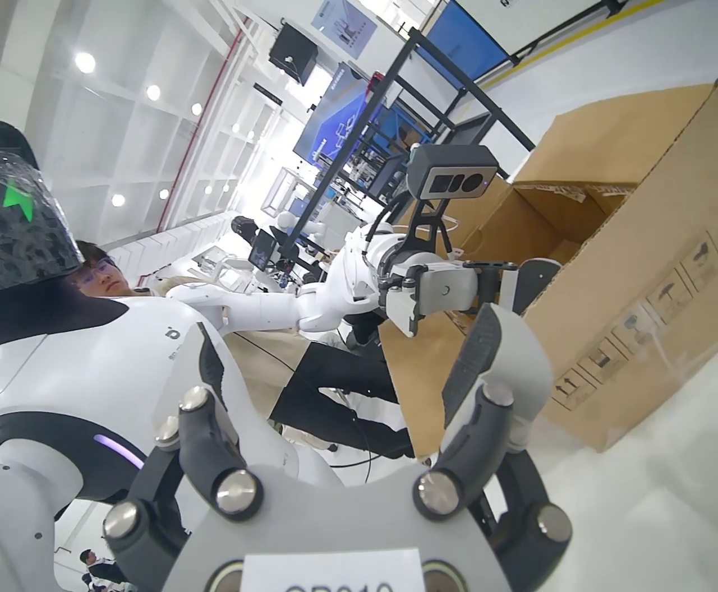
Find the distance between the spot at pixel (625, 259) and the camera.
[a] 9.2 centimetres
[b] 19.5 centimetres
b
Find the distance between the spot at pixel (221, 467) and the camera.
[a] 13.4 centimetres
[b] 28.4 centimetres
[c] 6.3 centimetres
c
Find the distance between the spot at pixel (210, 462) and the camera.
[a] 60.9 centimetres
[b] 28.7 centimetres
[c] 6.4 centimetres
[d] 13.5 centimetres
c
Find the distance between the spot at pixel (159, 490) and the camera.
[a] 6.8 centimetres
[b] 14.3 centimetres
a
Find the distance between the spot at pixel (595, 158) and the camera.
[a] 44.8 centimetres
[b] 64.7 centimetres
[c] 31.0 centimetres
c
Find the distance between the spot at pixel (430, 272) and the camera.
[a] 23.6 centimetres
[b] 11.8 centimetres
a
